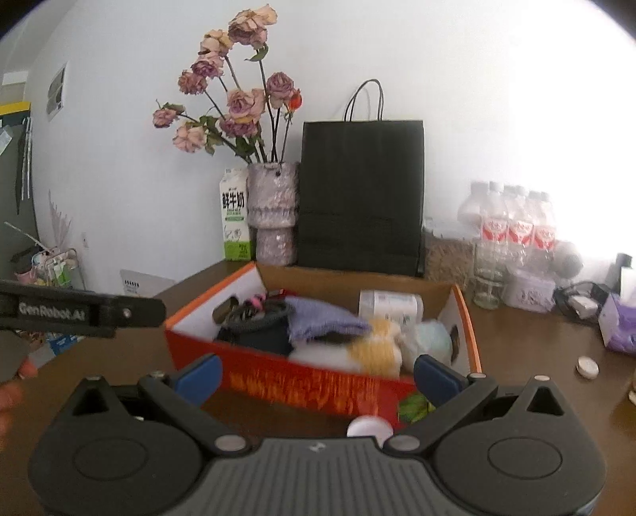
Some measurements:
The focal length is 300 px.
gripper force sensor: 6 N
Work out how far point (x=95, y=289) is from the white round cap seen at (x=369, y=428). 171.7 cm.
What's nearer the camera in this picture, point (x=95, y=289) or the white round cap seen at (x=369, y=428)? The white round cap seen at (x=369, y=428).
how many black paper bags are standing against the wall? just one
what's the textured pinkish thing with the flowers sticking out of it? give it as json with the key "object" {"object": "vase"}
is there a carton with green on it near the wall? yes, there is
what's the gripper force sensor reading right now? the gripper force sensor reads 6 N.
